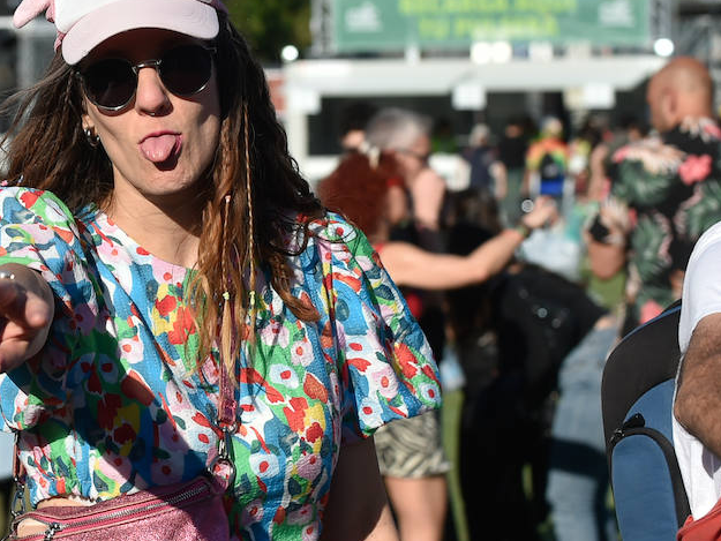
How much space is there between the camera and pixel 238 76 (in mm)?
2720

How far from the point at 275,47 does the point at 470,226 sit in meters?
56.5

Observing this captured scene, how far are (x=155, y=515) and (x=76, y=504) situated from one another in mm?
143

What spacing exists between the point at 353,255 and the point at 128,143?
443 millimetres

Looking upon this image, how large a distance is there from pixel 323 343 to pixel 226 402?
0.23m

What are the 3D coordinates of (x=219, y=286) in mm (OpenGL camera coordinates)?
(-211, -24, -2577)

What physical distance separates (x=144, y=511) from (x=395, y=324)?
0.63m

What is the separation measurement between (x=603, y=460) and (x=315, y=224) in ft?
15.0

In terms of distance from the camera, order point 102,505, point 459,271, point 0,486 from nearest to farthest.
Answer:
point 102,505 → point 459,271 → point 0,486

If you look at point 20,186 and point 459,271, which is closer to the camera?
point 20,186

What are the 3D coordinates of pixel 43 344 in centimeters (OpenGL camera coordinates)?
(-42, -10, -224)

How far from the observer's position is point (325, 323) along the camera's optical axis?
2.69m

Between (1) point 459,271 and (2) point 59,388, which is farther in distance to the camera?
(1) point 459,271

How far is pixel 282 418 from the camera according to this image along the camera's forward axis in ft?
8.36

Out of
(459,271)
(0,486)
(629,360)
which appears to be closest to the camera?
(629,360)

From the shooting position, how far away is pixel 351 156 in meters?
7.13

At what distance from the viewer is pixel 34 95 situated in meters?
2.74

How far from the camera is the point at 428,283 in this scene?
670 centimetres

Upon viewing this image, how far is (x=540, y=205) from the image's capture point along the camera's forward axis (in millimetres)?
7325

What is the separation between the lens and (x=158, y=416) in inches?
96.2

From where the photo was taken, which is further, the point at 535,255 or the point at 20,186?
the point at 535,255

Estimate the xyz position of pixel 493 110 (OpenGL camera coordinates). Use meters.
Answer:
(3.02, 3.66, -39.62)

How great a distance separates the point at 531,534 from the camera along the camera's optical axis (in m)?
7.70
